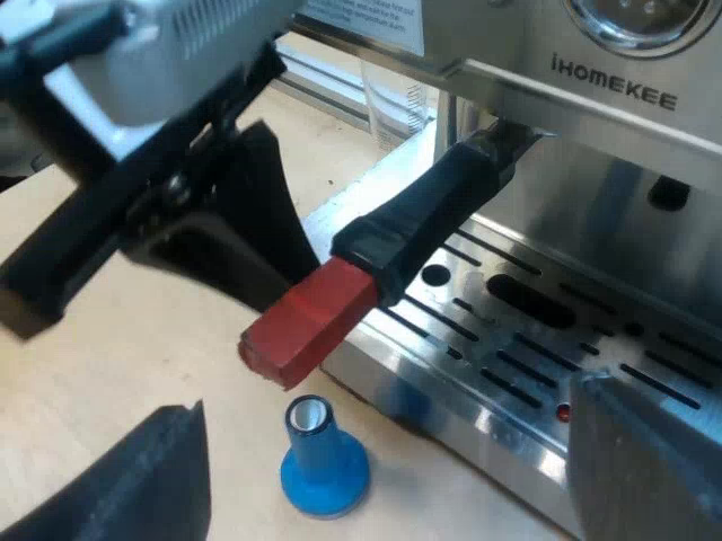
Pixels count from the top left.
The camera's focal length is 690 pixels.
How far is the blue tamper seen at (322,457) from where the picture was taken? Report lengths in inches. Round it. Just the number.
14
For this photo, is the table seen at (135,361) or the espresso machine seen at (609,225) closer to the camera?
espresso machine
What's nearer the camera in this picture, the point at (403,405) or the holder seen at (434,209)?
holder seen at (434,209)
Need depth of the point at (308,140) from the camera. Report lengths in inches. Round it. Just the number.
24
The point at (390,497) and the point at (475,36): which of them is farther from the lens?
point at (390,497)
Camera distance of the point at (335,338)? Report lengths in inches. Round it. Just the number.
9
Where along the depth axis is the point at (703,404), counting from the camera? Report lengths in inches. Round it. Just the number.
14
Estimate, in the real 3D scene, the distance from the espresso machine seen at (609,225) to the point at (403,405). Report lengths in inches. Round it. Just the number.
6
